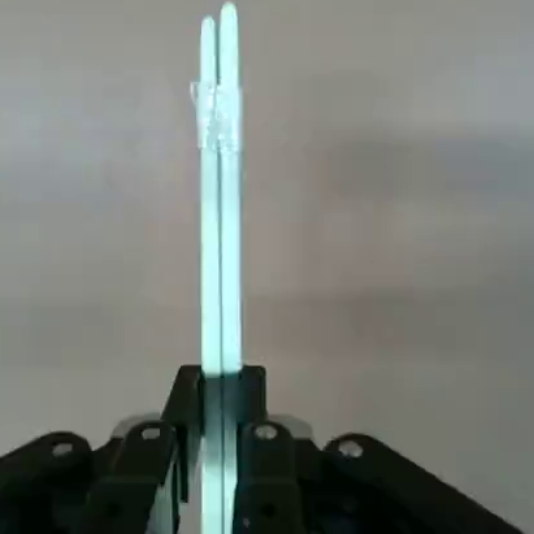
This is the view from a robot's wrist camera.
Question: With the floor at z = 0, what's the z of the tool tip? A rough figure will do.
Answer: 5 in

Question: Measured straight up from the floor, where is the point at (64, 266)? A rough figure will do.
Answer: 0 in

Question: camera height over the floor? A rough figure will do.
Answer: 10 in

